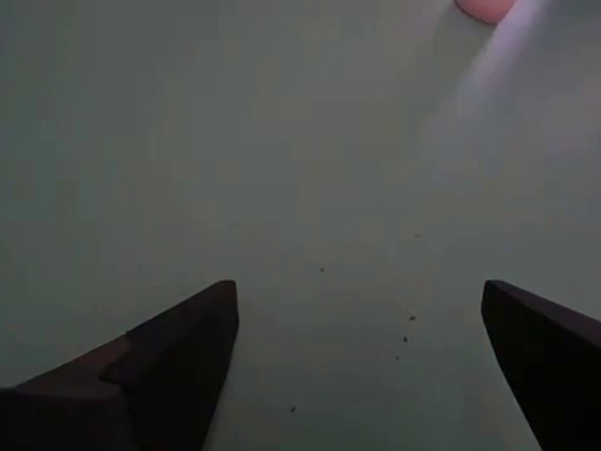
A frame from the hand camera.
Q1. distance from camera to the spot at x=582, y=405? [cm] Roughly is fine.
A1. 7 cm

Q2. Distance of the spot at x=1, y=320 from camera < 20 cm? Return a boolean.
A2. true

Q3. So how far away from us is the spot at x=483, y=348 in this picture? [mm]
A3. 116 mm

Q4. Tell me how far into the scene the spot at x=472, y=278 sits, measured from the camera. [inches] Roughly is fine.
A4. 5 in

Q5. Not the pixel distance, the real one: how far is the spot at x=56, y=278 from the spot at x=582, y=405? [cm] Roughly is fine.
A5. 12 cm

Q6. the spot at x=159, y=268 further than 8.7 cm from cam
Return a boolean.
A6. true

